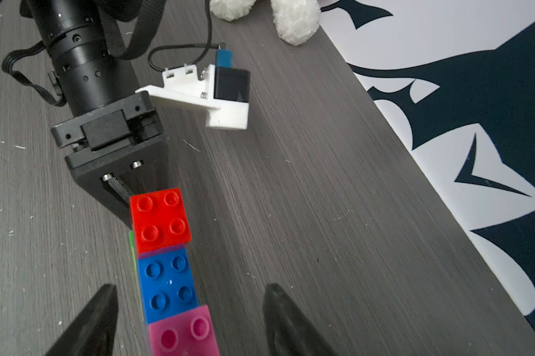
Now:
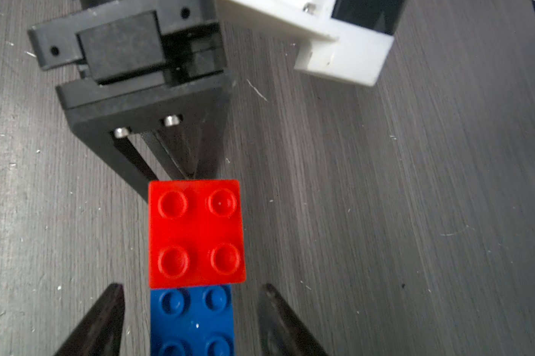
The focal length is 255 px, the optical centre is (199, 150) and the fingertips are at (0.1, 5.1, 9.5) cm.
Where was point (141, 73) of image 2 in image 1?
[117, 141]
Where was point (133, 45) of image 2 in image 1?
[112, 127]
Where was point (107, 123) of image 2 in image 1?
[98, 173]
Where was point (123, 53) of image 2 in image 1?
[107, 132]
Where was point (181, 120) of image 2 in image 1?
[142, 163]
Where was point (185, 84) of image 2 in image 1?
[142, 143]
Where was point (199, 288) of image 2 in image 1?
[167, 254]
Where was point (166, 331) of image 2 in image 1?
[151, 288]
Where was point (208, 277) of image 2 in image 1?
[170, 240]
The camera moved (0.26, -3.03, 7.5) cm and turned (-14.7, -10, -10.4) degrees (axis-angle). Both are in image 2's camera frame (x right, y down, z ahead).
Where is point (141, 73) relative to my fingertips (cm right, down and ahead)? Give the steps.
Match in image 1: (117, 141)
Lens distortion: small
Corrected for the turn = (117, 141) rotated by (14.7, 10, 10.4) degrees = (170, 64)
Shift in x = 170 − 141 = 29 px
Pixels from centre = 170 − 199 = -29 px
Depth = (focal length × move right − pixels from centre × move ahead) / shift = (255 × 0.26 − (-29) × 7.5) / 29 = (66.3 − (-217.5)) / 29 = 283.8 / 29 = 9.8 cm
Right of the camera ≈ -2.2 cm
Down from the camera ≈ -2.8 cm
From the fingertips = (right, down, depth) − fingertips = (-2.2, -2.8, 9.8) − (0.1, 5.1, 9.5) = (-2.3, -7.9, 0.3) cm
Between the fingers? no
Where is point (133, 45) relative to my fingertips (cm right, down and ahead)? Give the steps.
Match in image 1: (112, 127)
Lens distortion: small
Corrected for the turn = (112, 127) rotated by (14.7, 10, 10.4) degrees = (167, 49)
Shift in x = 167 − 133 = 34 px
Pixels from centre = 167 − 199 = -32 px
Depth = (focal length × move right − pixels from centre × move ahead) / shift = (255 × 0.26 − (-32) × 7.5) / 34 = (66.3 − (-240)) / 34 = 306.3 / 34 = 9.0 cm
Right of the camera ≈ -2.3 cm
Down from the camera ≈ -3.4 cm
From the fingertips = (right, down, depth) − fingertips = (-2.3, -3.4, 9.0) − (0.1, 5.1, 9.5) = (-2.4, -8.5, -0.5) cm
Between the fingers? no
